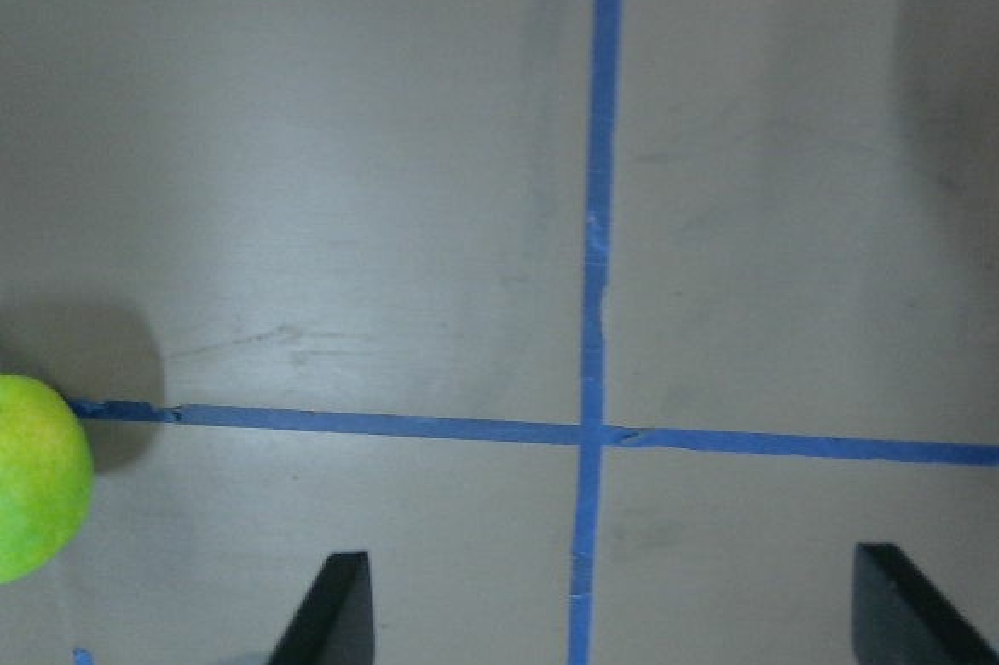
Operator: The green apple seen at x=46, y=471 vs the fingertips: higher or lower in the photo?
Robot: higher
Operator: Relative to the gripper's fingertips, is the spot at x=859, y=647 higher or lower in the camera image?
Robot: lower
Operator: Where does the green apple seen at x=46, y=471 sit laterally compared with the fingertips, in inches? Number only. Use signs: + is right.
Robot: -8
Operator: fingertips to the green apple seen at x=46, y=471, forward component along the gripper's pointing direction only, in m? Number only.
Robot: 0.14
